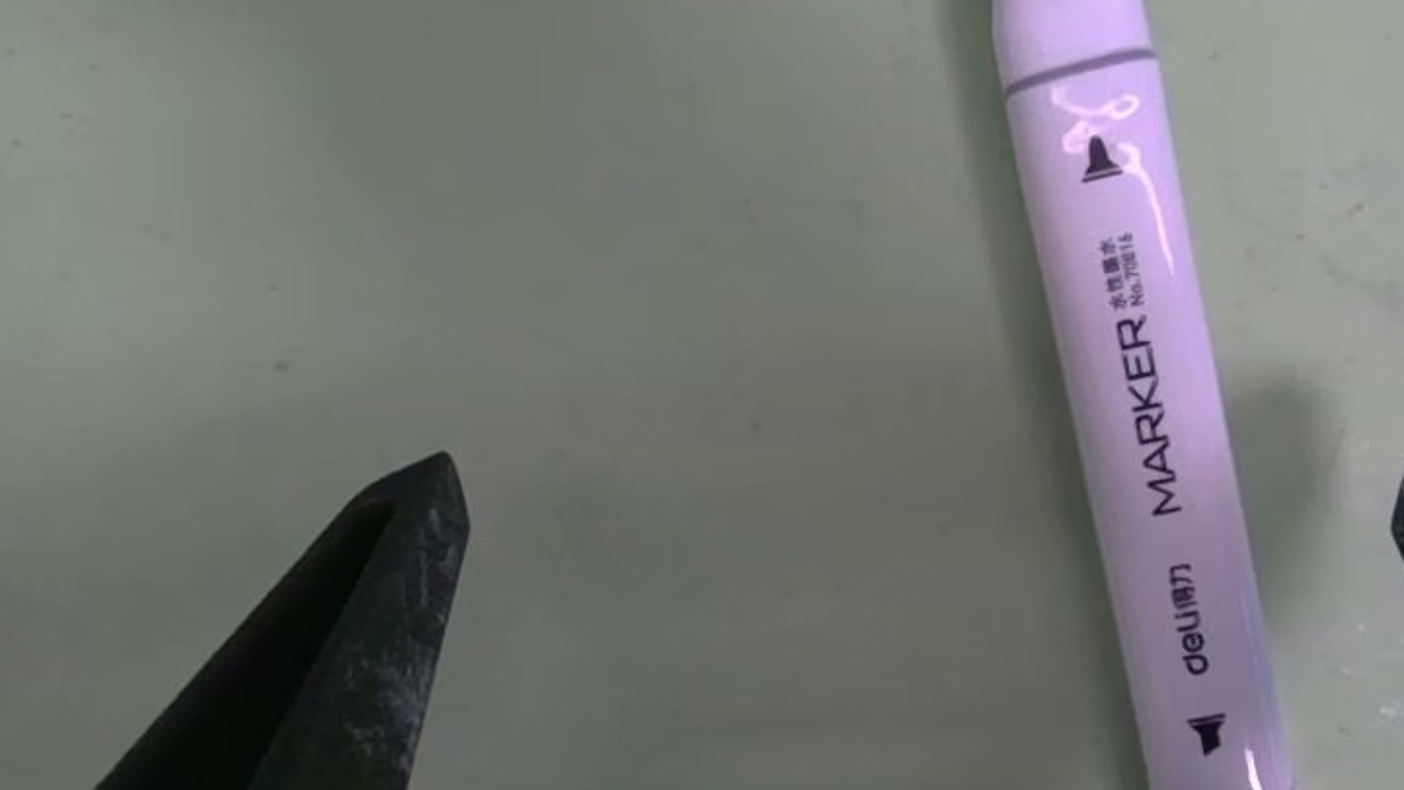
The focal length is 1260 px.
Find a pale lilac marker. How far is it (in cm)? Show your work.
Location: (1151, 406)
Edge pixels: (1083, 467), (1230, 439)
Span in the image = √((1230 - 1083)² + (467 - 439)²) = 150 px
Actual span ≈ 1.6 cm
Distance from the camera = focal length × actual span / span in the image = 1260 × 1.6 / 150 = 13.4 cm
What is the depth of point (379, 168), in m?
0.15
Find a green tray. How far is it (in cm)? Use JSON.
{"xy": [369, 215], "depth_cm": 15.1}
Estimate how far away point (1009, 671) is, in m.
0.15
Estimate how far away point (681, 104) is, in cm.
14.6
